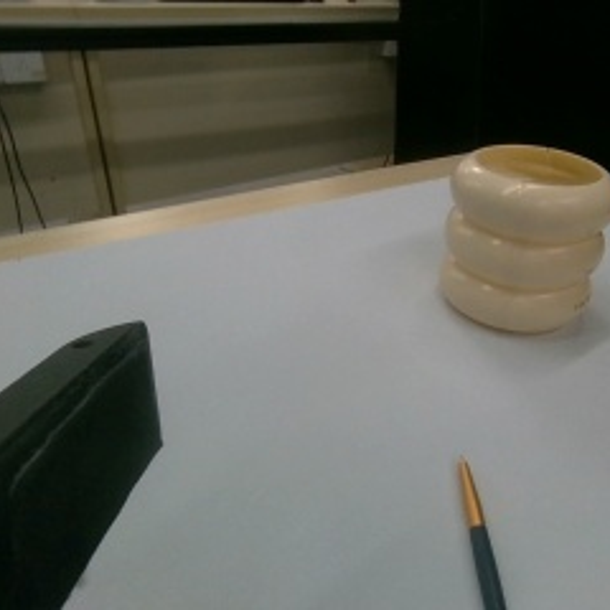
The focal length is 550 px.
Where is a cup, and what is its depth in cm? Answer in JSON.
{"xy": [537, 199], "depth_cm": 30.9}
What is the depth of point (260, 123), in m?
1.653
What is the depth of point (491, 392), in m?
0.311
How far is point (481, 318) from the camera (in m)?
0.357
